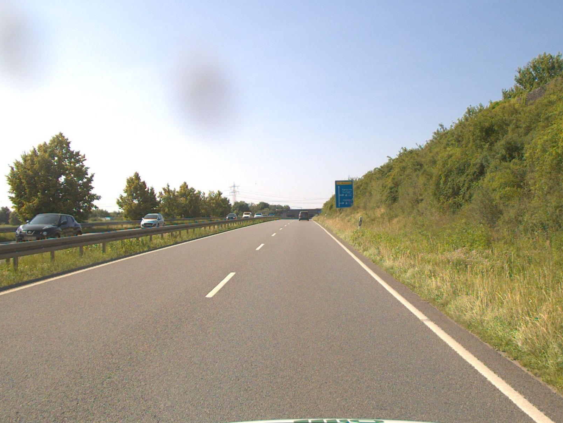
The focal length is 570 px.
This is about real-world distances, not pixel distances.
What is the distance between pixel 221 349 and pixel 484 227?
48.1 ft

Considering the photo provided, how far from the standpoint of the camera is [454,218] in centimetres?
2478

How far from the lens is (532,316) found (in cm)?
686

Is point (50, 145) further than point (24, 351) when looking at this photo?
Yes

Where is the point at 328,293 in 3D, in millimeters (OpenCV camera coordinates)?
(878, 1449, 10561)

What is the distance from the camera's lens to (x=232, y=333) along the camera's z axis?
714 cm

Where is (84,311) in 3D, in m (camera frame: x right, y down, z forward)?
(-2.94, 1.42, 8.67)

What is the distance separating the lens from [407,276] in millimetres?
12496

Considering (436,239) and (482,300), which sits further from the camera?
(436,239)

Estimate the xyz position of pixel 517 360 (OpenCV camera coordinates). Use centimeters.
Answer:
(252, 151, 595)

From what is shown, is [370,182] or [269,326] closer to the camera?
[269,326]

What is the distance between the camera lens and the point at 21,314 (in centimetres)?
845

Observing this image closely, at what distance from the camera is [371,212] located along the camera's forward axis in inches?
2097

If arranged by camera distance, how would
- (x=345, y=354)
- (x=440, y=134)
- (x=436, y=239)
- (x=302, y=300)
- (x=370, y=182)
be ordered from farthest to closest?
(x=370, y=182), (x=440, y=134), (x=436, y=239), (x=302, y=300), (x=345, y=354)

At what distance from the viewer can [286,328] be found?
7364 millimetres

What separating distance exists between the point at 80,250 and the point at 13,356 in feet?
44.1

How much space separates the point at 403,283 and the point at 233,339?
6.30m

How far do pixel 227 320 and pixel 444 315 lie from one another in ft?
10.5

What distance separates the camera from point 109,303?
30.7 feet

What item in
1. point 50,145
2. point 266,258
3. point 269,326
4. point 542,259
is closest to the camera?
point 269,326

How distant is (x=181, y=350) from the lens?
6.28 m

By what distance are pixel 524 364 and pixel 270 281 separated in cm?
717

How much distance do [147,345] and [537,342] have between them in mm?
4271
